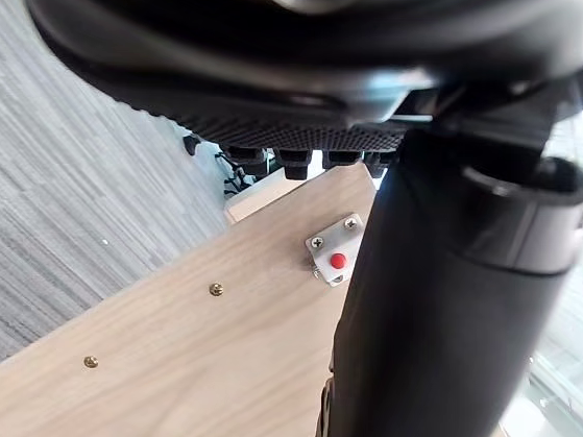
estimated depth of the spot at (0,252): 91.1 centimeters
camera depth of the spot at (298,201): 17.7 centimeters
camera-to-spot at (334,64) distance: 4.3 centimeters
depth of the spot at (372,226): 5.9 centimeters
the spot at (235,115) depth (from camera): 5.5 centimeters
